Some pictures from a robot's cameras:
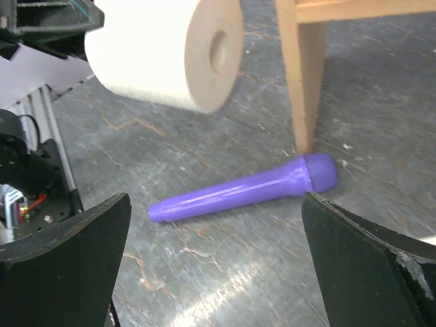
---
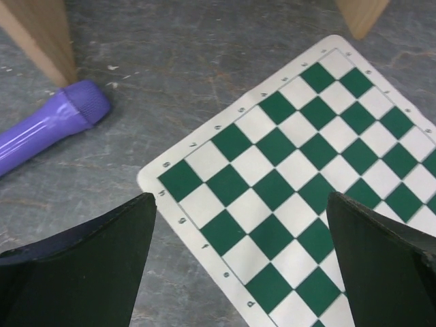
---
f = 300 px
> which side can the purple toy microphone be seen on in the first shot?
Right.
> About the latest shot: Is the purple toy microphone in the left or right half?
Left.
